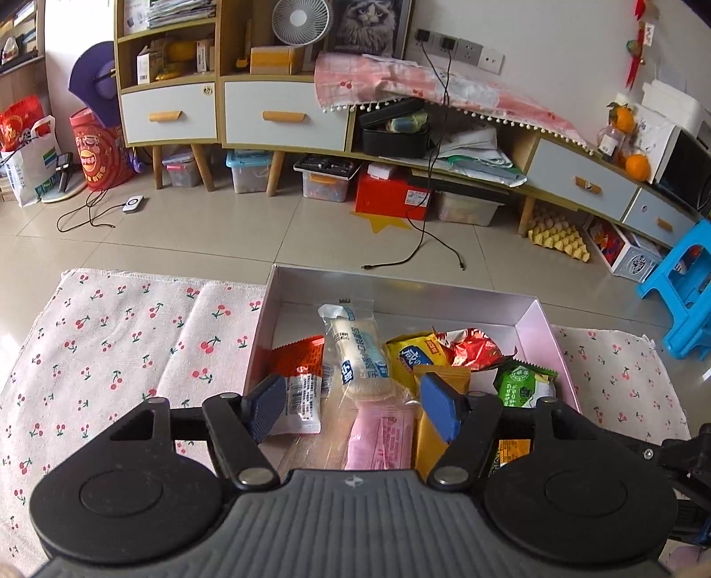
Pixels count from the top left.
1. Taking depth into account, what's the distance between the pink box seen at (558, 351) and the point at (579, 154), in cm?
88.1 centimeters or so.
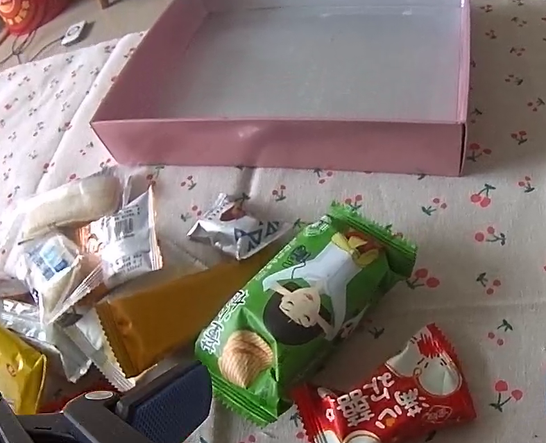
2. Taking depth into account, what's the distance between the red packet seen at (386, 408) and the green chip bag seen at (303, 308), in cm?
5.8 centimeters or so.
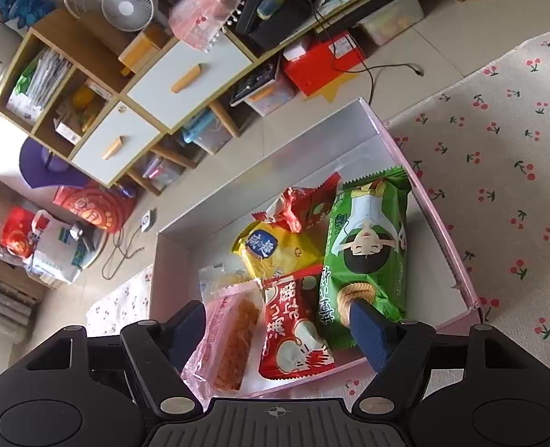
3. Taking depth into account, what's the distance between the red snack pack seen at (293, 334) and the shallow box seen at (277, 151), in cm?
16.1 centimeters or so.
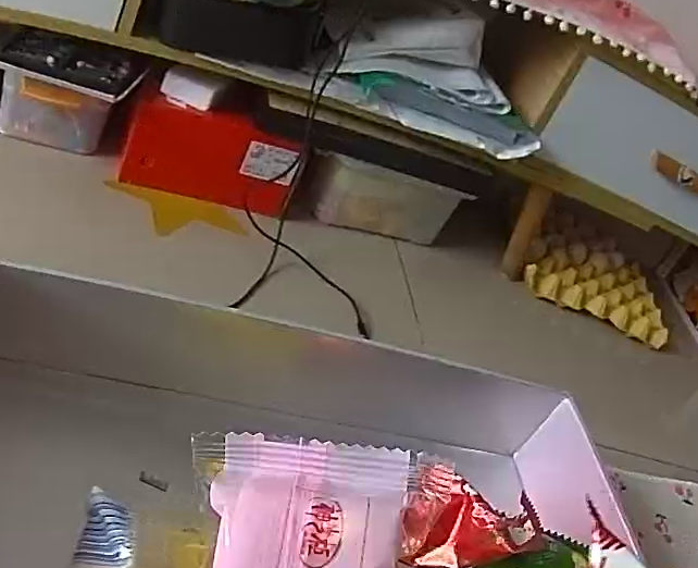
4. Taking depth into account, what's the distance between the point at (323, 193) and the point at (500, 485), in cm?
79.7 centimeters or so.
